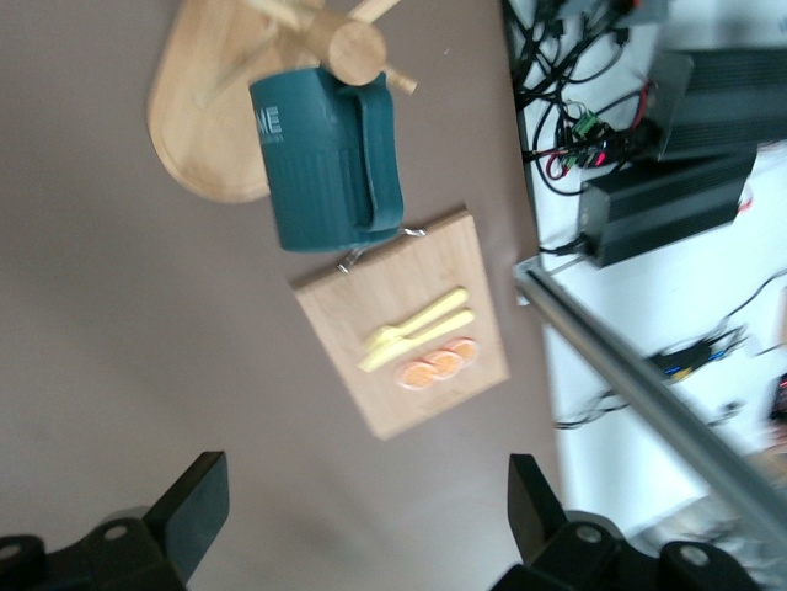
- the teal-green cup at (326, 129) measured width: 7.0 cm
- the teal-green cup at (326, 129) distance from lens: 23.5 cm
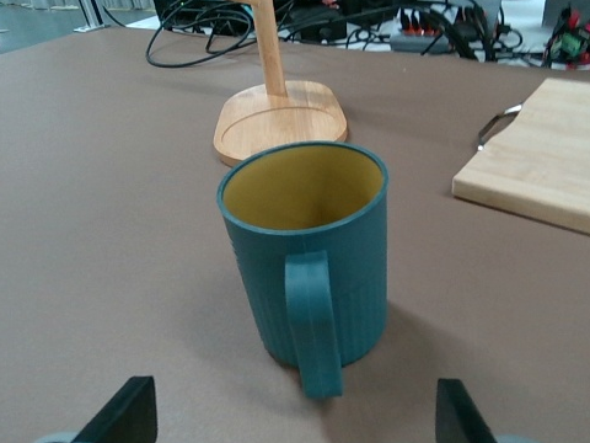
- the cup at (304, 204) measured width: 7.2 cm
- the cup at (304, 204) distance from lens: 27.6 cm
